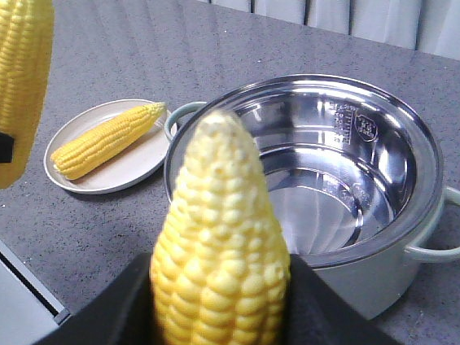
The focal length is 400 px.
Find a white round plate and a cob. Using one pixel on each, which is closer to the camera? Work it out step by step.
White round plate: pixel (139, 160), depth ≈ 57.4 cm
Cob: pixel (218, 272), depth ≈ 8.9 cm
Depths: 8.9 < 57.4
Answer: cob
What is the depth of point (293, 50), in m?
0.718
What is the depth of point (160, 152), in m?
0.579
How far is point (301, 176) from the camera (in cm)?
48.3
